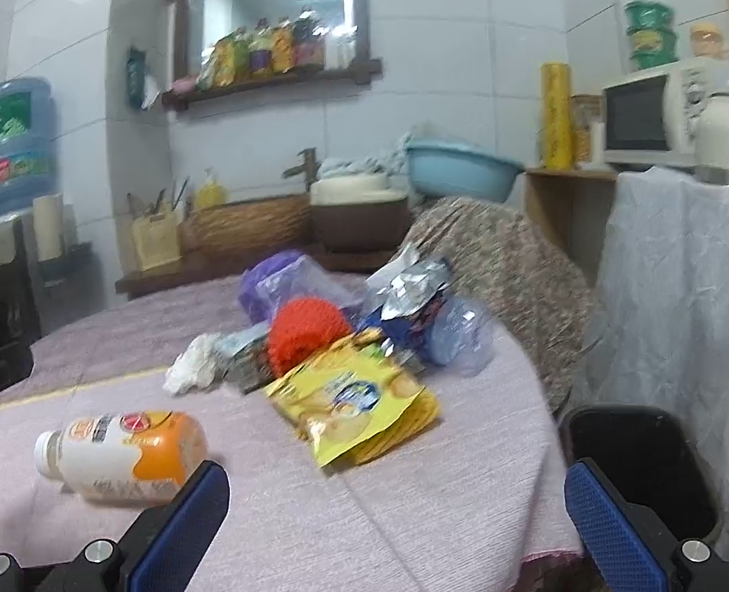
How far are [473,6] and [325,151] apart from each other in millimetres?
774

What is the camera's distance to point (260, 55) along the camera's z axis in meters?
1.211

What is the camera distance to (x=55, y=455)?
8.78 inches

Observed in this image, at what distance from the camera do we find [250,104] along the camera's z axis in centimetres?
133.7

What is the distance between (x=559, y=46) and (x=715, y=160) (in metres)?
1.055

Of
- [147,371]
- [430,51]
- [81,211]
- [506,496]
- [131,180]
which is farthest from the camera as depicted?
[430,51]

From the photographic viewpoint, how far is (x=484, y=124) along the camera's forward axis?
133.9 cm

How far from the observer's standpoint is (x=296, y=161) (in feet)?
4.577

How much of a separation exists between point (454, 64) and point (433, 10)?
0.228 m

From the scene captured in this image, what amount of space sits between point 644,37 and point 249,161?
130.1 centimetres

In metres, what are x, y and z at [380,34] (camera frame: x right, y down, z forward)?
(0.038, -0.924, 1.258)

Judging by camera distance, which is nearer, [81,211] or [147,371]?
[147,371]

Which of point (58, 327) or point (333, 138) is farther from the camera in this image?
point (333, 138)

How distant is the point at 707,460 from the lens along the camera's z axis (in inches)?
15.76

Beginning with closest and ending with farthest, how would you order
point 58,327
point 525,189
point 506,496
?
point 506,496, point 58,327, point 525,189

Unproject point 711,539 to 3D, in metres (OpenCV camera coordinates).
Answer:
(0.381, 0.258, 0.278)

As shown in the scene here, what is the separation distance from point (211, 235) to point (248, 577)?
3.258 ft

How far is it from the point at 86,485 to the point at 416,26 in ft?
5.031

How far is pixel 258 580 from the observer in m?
0.183

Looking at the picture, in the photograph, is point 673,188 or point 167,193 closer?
point 673,188

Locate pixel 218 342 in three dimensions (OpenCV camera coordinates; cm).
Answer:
(-14.6, 4.4, 39.6)

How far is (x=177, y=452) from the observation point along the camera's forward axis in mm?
225

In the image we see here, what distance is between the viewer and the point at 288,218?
107.4 centimetres
